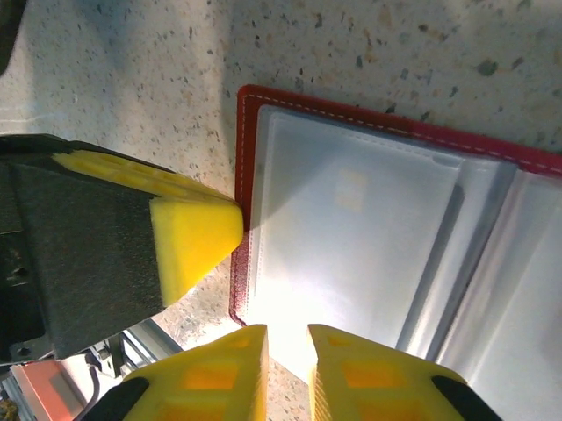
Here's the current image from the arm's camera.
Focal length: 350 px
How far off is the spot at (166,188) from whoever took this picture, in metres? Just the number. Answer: 0.111
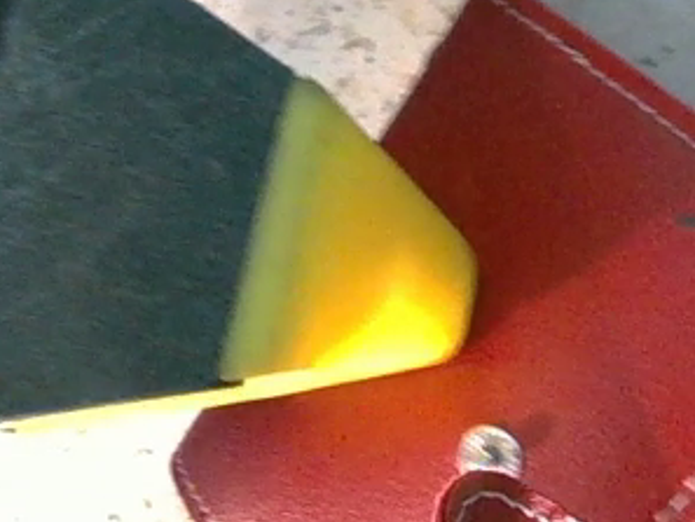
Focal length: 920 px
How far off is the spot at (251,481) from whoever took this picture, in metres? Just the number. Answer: 0.137
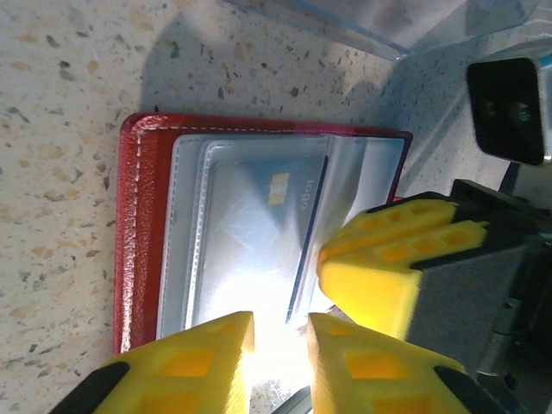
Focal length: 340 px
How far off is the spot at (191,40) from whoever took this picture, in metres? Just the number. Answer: 0.081
